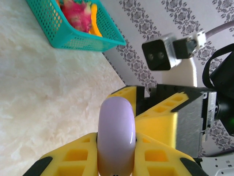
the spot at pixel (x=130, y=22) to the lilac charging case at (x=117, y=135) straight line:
656 millimetres
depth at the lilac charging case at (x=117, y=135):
70 millimetres
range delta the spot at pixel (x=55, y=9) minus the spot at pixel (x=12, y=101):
71 millimetres
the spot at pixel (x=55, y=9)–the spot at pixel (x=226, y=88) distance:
368 millimetres
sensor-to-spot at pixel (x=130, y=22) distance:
639 millimetres
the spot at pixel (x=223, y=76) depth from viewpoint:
194 millimetres
